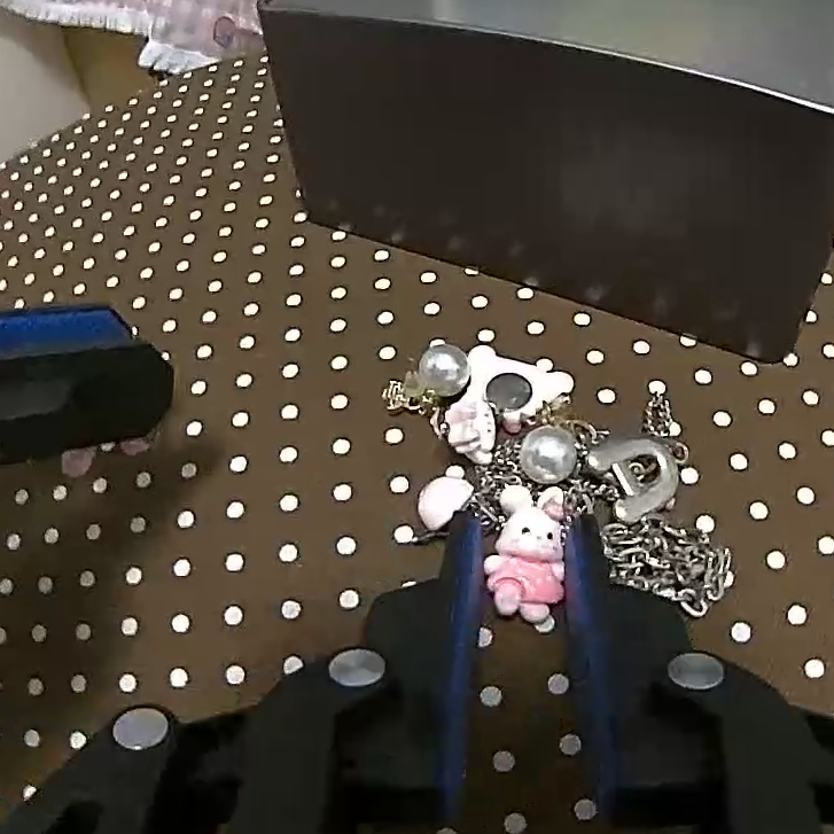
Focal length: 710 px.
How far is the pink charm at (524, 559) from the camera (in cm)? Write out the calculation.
Physical span ≈ 2.5 cm
Edge pixels: (524, 486), (524, 620)
Span in the image = 620 − 486 = 134 px
Distance = focal length × physical span / span in the image = 710 × 2.5 / 134 = 13.2 cm
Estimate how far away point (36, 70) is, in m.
0.772
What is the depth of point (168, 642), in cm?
12.0
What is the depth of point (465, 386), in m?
0.153
